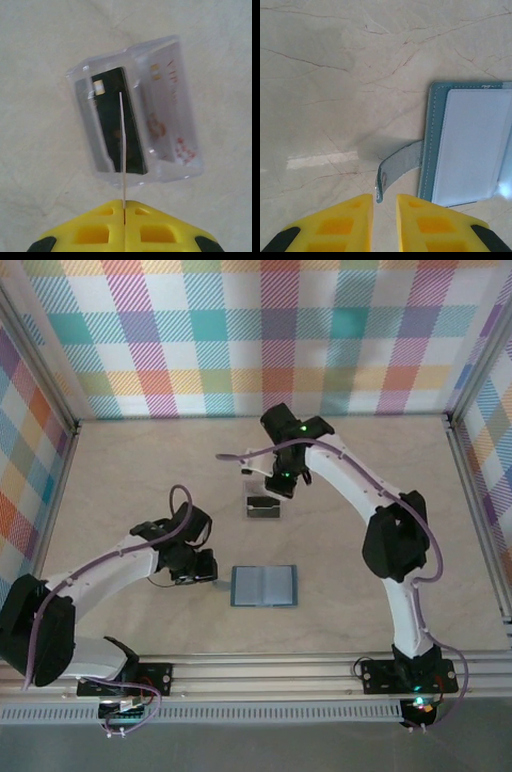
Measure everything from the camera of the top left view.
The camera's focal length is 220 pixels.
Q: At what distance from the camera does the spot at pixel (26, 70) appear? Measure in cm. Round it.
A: around 20 centimetres
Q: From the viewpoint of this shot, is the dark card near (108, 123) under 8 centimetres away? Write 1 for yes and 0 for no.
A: 0
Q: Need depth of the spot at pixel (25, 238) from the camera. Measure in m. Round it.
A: around 0.21 metres
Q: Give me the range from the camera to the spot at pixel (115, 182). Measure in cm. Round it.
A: around 22 centimetres
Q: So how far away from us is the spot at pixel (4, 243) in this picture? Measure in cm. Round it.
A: around 21 centimetres
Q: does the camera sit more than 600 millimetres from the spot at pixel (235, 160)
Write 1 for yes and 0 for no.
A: 0
